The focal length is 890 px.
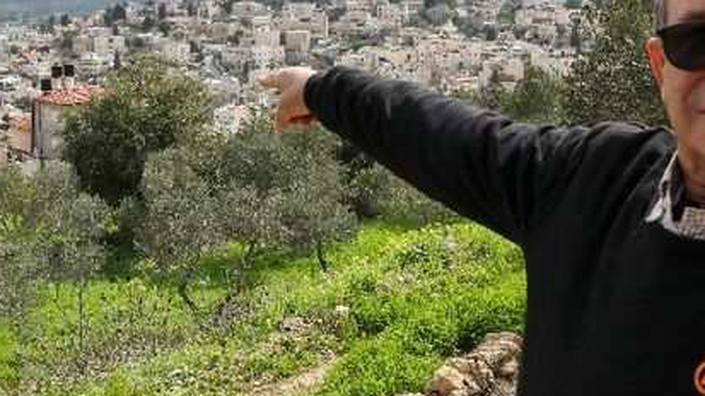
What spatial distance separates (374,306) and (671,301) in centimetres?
902

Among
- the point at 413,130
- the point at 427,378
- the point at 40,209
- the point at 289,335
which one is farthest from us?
the point at 40,209

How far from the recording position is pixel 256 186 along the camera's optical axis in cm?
2226

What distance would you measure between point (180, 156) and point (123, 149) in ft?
16.9

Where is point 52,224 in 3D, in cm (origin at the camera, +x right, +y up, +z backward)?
(-764, -70, -2188)

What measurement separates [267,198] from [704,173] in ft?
58.8

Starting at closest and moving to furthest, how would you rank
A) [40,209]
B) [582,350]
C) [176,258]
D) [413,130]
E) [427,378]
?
[582,350] → [413,130] → [427,378] → [176,258] → [40,209]

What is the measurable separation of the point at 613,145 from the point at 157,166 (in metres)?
20.4

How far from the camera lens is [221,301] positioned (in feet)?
52.4

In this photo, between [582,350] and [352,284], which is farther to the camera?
[352,284]

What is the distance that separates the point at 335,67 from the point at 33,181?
78.5 ft

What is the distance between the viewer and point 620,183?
1.87 meters

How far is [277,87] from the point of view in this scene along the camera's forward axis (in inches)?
101

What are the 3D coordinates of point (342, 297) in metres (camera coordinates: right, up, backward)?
(-0.16, -1.25, -11.38)

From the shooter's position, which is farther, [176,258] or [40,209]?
[40,209]

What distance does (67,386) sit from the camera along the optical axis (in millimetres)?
10884

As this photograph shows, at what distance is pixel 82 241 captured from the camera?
20.9 metres

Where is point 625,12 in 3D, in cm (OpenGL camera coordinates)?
(320, 222, -1096)

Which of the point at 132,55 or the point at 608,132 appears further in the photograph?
the point at 132,55

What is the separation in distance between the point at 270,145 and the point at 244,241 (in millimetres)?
3724

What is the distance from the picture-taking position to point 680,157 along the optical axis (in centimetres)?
177

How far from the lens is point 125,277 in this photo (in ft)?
72.6

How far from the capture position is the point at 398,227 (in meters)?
23.6
